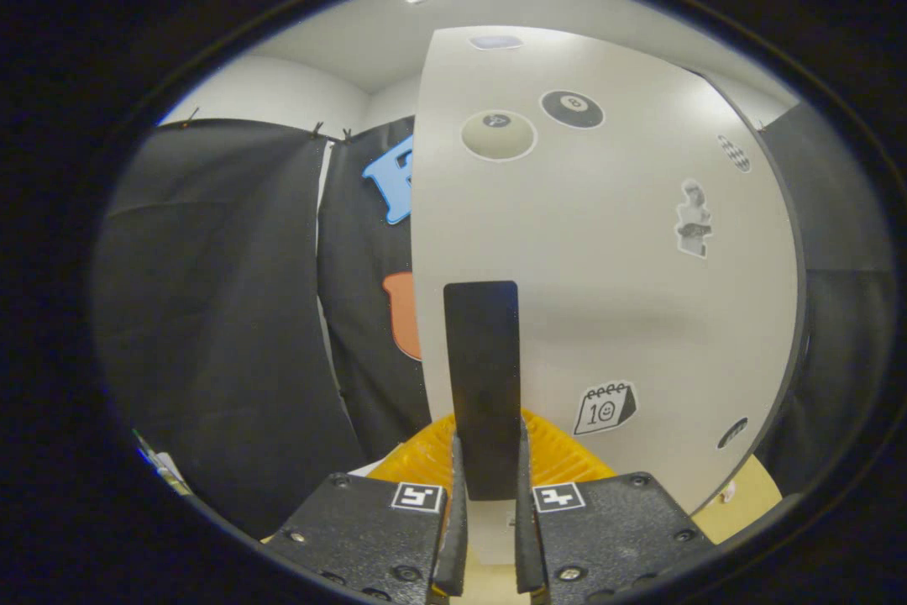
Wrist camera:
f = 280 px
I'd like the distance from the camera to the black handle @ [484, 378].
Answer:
That's 0.117 m.
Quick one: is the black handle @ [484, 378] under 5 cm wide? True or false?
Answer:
true
